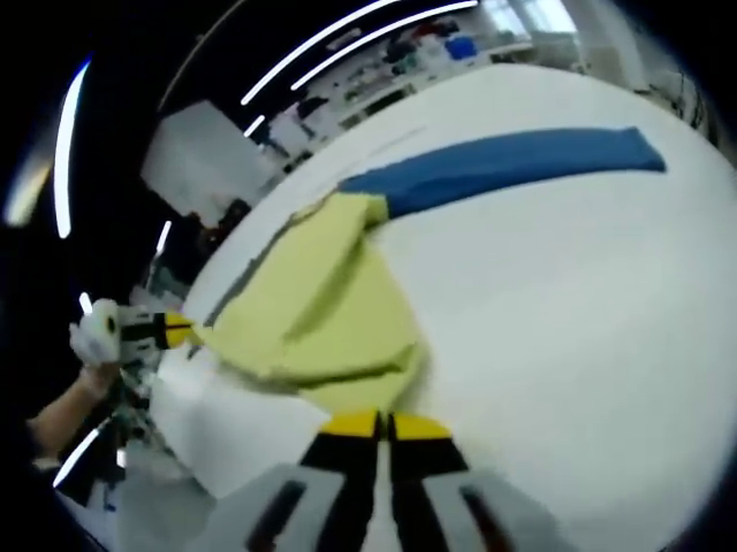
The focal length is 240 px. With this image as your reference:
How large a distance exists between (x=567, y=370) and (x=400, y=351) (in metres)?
0.089

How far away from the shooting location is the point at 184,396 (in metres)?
0.375

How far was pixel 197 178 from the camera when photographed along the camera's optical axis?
1996 millimetres

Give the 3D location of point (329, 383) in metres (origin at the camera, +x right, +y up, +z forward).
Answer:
(-0.034, -0.060, 0.158)

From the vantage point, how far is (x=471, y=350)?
11.8 centimetres

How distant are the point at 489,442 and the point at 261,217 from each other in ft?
3.033

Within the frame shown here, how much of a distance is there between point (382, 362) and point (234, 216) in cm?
288.0

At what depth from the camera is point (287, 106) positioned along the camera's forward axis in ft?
12.061

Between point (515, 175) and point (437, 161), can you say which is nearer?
point (515, 175)

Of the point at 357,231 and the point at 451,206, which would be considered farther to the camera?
the point at 357,231

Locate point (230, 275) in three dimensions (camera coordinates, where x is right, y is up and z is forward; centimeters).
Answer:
(-41.8, 6.1, 58.7)

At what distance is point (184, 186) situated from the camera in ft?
6.659

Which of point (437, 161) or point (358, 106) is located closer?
point (437, 161)

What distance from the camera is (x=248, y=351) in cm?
23.0

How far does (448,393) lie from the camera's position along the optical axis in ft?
0.367

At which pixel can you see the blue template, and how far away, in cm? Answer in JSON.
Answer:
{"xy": [506, 163], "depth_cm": 17.6}

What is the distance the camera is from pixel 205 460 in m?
0.206

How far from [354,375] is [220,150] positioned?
3.330m

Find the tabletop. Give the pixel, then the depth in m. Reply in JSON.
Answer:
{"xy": [577, 344], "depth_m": 0.084}
